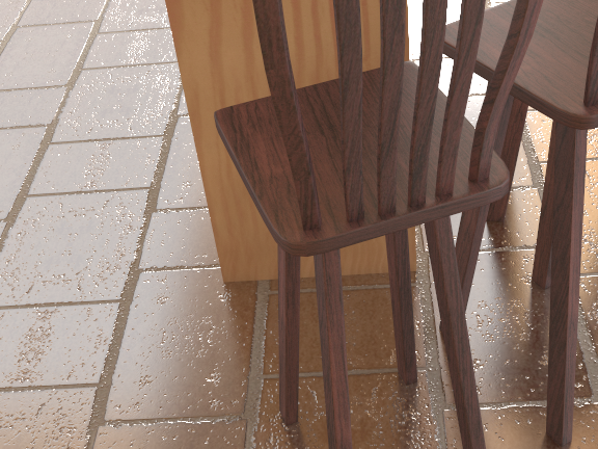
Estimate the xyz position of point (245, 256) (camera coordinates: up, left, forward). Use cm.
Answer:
(-9, 15, 251)

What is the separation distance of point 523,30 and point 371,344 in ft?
4.16

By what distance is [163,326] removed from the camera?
2.46m

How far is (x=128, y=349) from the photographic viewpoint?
241cm

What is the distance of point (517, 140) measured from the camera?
2488 mm

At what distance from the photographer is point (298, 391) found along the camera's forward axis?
208 centimetres

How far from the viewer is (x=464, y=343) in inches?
65.5

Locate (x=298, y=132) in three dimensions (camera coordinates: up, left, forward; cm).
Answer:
(12, 0, 121)

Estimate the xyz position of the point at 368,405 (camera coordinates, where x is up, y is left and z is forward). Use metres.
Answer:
(-0.43, -0.16, 2.18)

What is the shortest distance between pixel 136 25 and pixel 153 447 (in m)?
2.23

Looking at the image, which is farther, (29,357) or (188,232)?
(188,232)

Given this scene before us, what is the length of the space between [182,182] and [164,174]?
0.08 m

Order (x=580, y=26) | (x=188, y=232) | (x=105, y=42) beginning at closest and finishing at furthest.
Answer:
(x=580, y=26), (x=188, y=232), (x=105, y=42)

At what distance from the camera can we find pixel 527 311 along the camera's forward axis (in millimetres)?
2367

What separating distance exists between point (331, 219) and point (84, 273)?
4.78ft

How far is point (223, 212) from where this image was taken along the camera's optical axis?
242 centimetres

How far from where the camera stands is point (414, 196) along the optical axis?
1.37 metres

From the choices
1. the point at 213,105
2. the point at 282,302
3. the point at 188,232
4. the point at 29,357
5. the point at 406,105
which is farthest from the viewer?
the point at 188,232

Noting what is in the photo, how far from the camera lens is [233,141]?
157cm

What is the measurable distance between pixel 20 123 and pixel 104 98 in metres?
0.32

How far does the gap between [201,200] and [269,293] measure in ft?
1.64

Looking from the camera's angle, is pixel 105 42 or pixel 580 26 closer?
pixel 580 26
